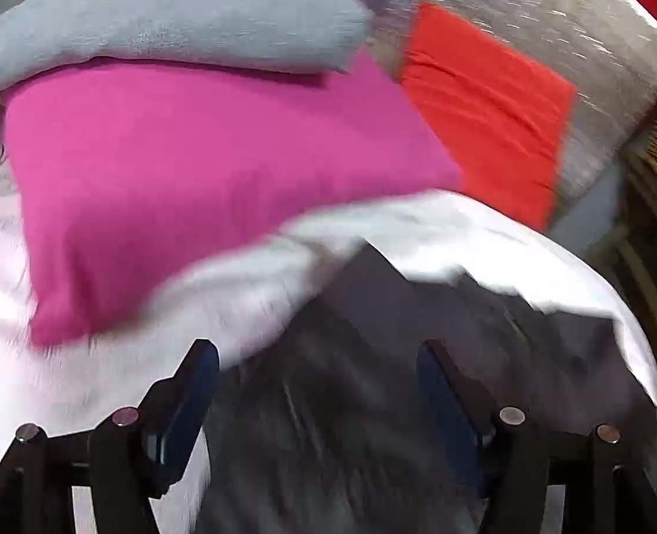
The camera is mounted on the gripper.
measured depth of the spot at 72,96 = 6.4 inches
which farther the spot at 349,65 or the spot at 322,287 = The spot at 322,287
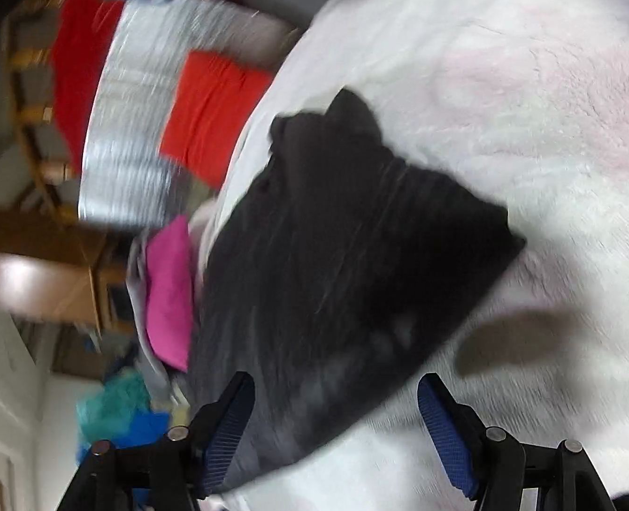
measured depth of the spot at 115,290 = 40.3 inches
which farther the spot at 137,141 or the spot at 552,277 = The spot at 137,141
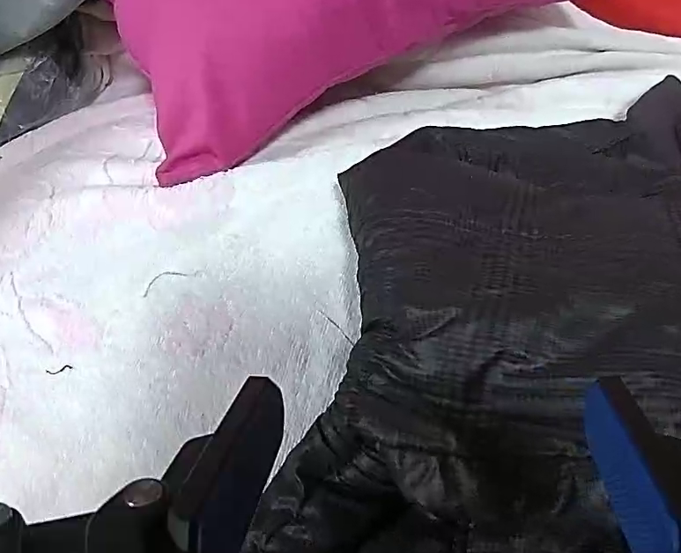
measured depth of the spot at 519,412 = 6.6 inches
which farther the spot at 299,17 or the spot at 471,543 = The spot at 299,17
